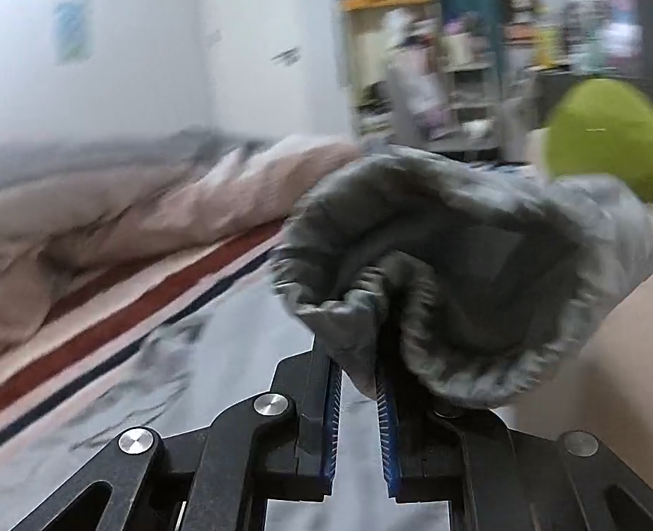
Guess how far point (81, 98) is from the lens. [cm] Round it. 245 centimeters
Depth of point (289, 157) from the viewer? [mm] 1005 millimeters
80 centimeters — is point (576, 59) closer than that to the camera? no
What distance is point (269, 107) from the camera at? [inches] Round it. 136 inches
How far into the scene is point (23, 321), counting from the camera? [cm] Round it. 60 centimeters
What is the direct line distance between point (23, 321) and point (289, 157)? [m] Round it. 0.69 meters
